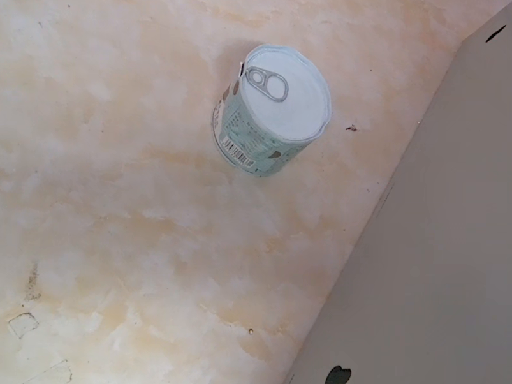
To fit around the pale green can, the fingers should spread 2.8 in.
